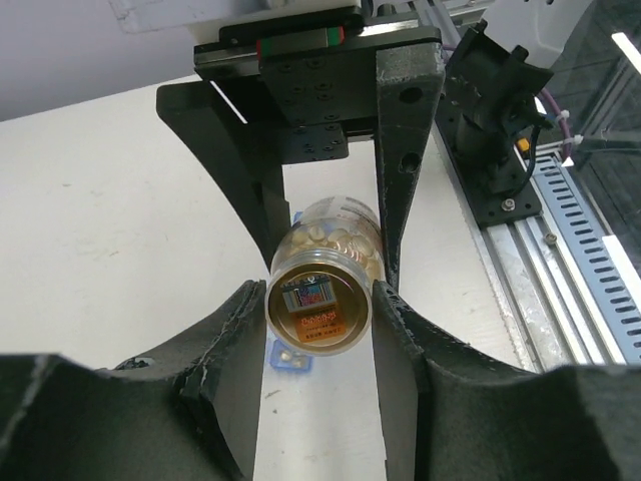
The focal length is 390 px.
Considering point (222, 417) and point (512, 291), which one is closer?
point (222, 417)

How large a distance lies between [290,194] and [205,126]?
0.333 m

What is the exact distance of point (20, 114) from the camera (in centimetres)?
65.0

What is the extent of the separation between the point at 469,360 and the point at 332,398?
1.036 ft

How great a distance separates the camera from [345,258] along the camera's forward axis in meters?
0.148

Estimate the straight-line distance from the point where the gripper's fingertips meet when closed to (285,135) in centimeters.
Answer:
8.1

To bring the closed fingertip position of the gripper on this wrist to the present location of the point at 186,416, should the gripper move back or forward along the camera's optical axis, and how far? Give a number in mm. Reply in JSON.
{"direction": "back", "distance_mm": 86}

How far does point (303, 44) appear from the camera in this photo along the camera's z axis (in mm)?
130

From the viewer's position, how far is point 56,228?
19.89 inches

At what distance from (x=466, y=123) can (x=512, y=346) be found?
9.05 inches

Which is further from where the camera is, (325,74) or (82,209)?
(82,209)

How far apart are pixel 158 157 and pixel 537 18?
458 millimetres

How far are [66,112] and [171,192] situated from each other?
0.874ft

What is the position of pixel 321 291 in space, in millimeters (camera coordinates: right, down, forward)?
(0, 17, 141)

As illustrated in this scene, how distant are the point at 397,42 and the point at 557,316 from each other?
349 millimetres

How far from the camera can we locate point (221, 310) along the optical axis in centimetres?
11.2

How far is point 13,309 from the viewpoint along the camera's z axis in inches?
18.15

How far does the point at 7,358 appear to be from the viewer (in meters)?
0.034

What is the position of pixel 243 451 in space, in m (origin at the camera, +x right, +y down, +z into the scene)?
(-0.021, 0.055, 0.104)

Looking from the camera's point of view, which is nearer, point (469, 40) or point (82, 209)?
point (469, 40)

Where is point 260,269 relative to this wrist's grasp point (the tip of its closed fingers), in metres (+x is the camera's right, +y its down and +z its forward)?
(-0.067, 0.009, 0.288)

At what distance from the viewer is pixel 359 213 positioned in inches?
7.46

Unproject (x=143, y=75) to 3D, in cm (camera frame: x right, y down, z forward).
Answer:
(-28.5, -27.1, 62.5)

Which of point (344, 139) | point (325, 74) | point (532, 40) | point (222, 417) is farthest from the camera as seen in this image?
point (532, 40)

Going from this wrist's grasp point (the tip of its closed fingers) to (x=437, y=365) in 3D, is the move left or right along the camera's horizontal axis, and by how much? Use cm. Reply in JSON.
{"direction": "right", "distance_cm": 2.2}

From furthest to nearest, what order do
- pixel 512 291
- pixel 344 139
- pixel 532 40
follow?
pixel 512 291, pixel 532 40, pixel 344 139

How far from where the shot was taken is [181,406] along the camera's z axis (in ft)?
0.198
